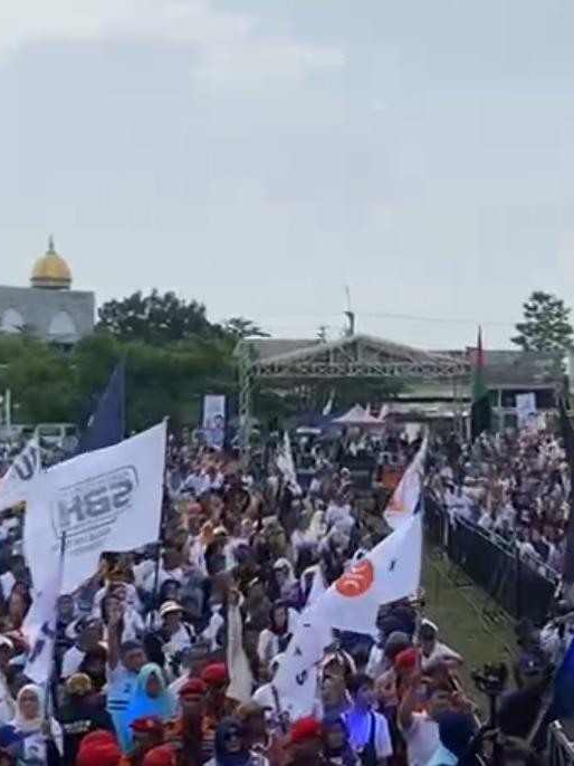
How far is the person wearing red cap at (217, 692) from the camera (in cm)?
926.6
